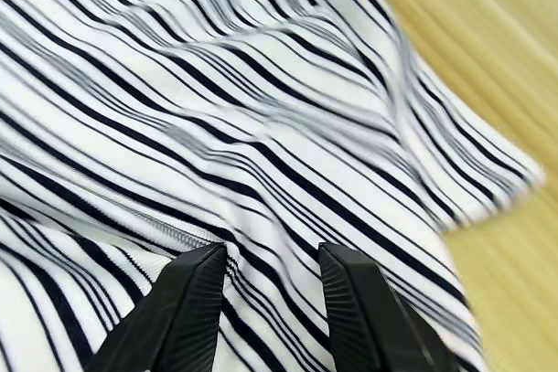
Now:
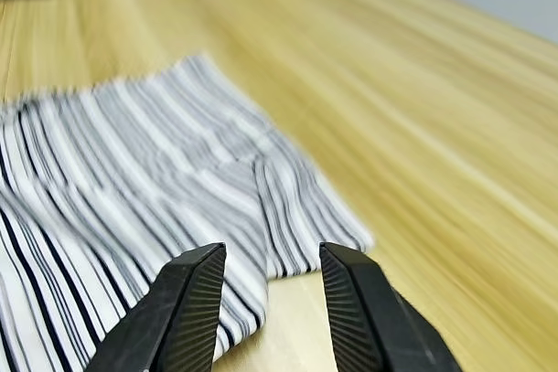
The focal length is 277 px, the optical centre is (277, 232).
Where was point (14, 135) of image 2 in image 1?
out of view
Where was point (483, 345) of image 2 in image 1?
out of view
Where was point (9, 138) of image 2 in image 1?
out of view
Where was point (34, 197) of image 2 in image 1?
out of view
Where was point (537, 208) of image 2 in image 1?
out of view
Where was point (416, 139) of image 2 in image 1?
out of view
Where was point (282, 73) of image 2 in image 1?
out of view
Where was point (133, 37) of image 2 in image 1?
out of view
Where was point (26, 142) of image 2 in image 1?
out of view
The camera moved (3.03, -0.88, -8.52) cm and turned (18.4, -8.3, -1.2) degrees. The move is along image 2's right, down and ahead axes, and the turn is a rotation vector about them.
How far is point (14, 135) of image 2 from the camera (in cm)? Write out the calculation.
Same point in image 1: out of view, so can't triangulate
Depth ≈ 24.6 cm
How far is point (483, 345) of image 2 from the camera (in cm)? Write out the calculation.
Same point in image 1: out of view, so can't triangulate
Depth ≈ 16.4 cm
